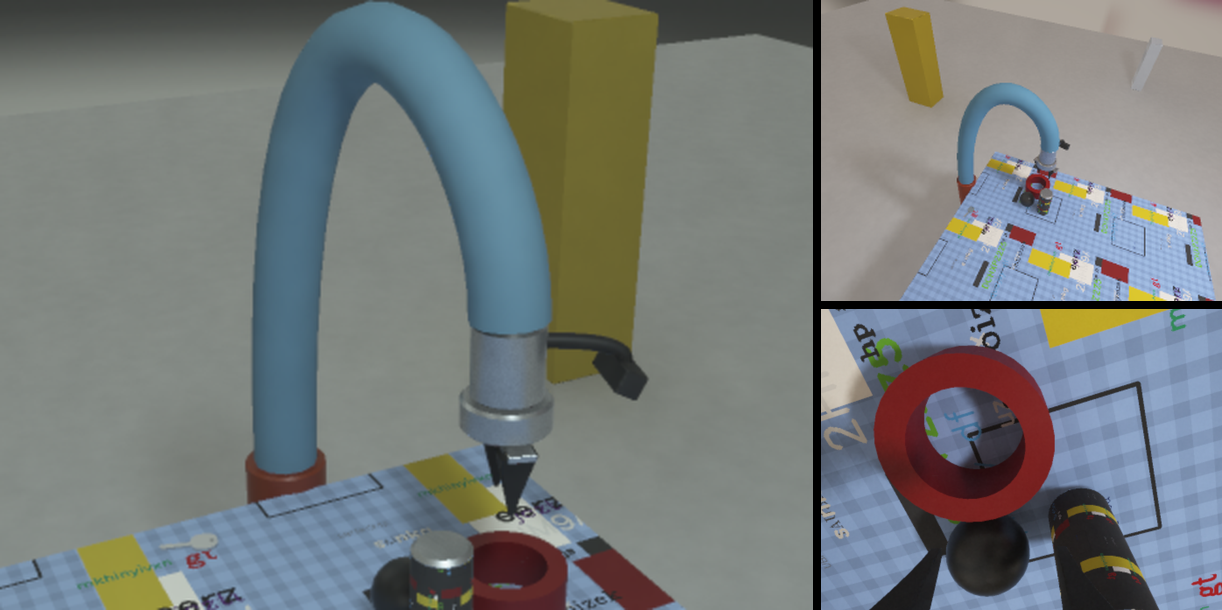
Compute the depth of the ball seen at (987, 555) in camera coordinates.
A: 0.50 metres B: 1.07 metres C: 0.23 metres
C
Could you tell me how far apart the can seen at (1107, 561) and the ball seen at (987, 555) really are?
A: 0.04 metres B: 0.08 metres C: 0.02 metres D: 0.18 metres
B
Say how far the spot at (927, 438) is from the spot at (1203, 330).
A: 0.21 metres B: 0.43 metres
A
